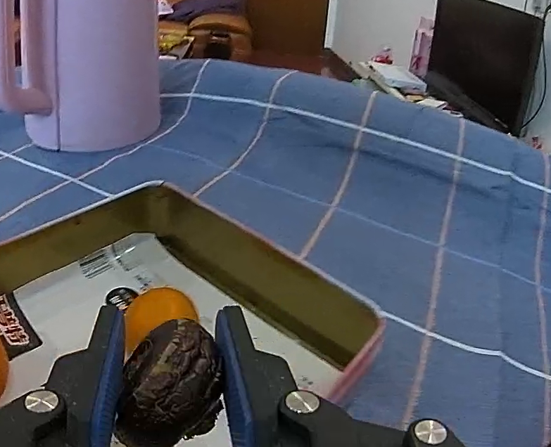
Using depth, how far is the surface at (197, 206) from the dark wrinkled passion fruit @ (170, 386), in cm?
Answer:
Best guess: 14.1 centimetres.
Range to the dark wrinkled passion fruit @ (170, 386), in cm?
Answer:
9.3 centimetres from the camera.
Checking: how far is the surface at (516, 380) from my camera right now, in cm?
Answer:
Roughly 21.0 centimetres.
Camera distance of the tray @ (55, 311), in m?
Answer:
It's roughly 0.195 metres from the lens.
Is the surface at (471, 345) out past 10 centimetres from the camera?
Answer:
Yep
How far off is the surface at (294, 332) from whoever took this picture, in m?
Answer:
I'd say 0.214 metres.
